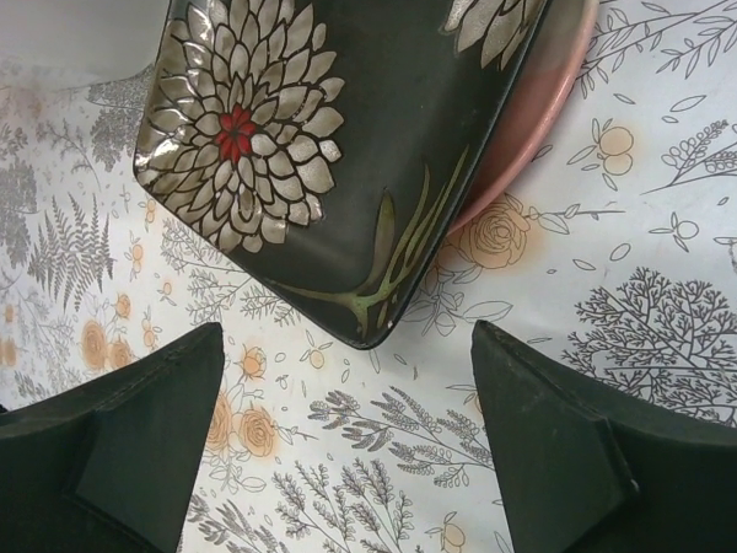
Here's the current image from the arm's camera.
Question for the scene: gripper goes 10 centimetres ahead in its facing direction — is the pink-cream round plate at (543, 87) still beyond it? No.
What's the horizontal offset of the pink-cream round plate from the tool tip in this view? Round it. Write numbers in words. Right by seven centimetres.
